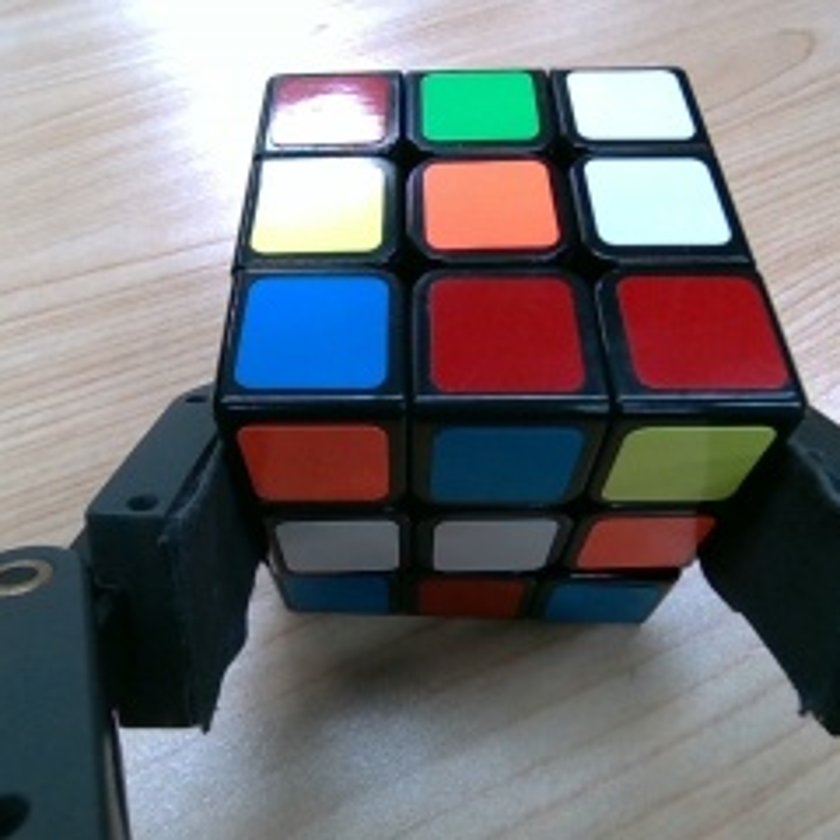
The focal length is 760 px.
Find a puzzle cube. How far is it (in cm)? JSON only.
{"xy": [512, 397], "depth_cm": 6.7}
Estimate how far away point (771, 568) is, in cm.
7.4
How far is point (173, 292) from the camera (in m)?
0.156
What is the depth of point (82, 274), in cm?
15.9
